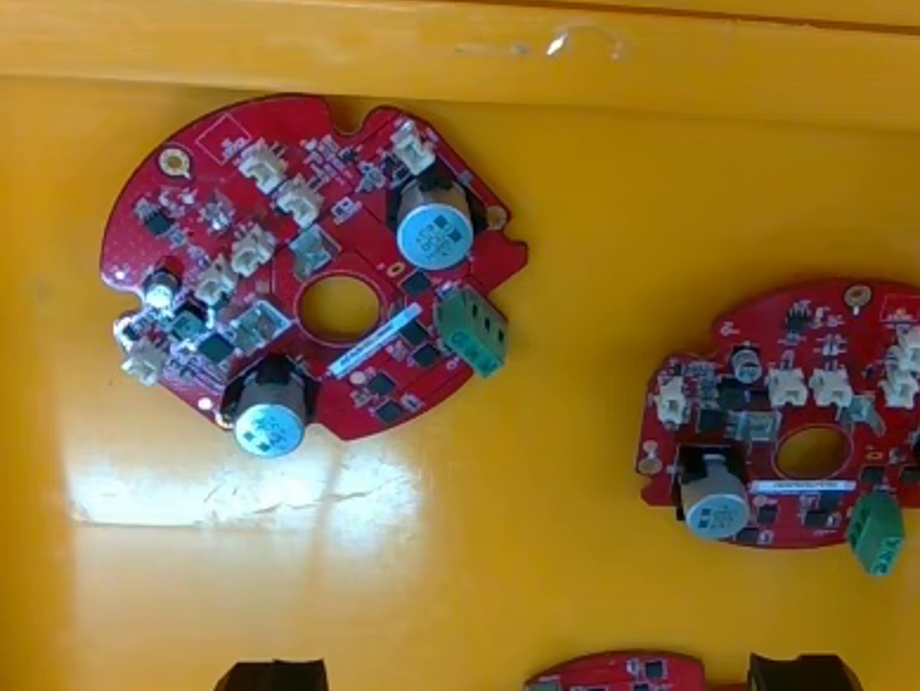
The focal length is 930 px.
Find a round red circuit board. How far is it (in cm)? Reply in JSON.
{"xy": [199, 202], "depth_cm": 20.0}
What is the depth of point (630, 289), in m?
0.227
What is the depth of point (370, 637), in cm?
26.8
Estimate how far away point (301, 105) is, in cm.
19.4
